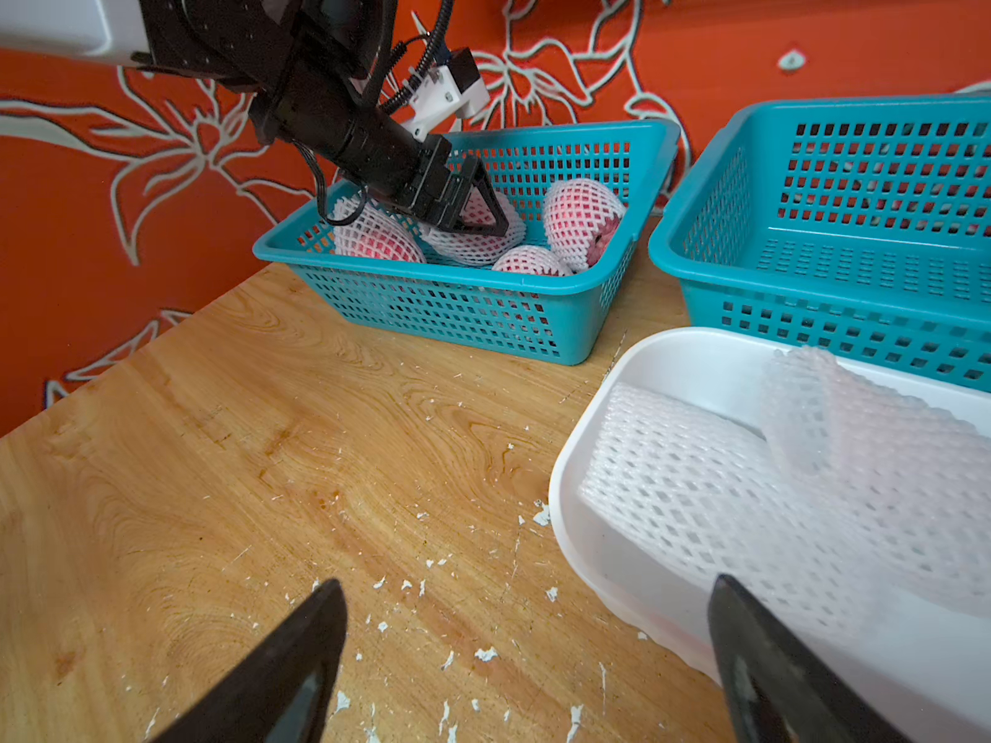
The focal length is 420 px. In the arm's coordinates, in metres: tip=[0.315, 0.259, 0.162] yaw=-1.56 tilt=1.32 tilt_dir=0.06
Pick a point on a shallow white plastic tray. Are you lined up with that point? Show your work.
Shallow white plastic tray: at (965, 679)
Going straight down, the gripper lands at: (590, 734)
Offset right in the picture ≈ 0.162 m
Offset up in the picture ≈ 0.013 m
Picture right, in the arm's axes = (cos(yaw), sin(yaw)) = (cos(-1.56), sin(-1.56)) = (0.011, -1.000)
Picture up, in the arm's axes = (-sin(yaw), cos(yaw)) = (1.000, 0.011)
Move = offset right × picture right + offset up × picture up = 0.162 × (0.011, -1.000) + 0.013 × (1.000, 0.011) = (0.015, -0.162) m
New position = tip + move = (0.315, 0.259) + (0.015, -0.162) = (0.330, 0.097) m
Distance to move = √(0.015² + (-0.162)²) = 0.163 m
Lined up (within 0.02 m)? 0.163 ≥ 0.02, so no
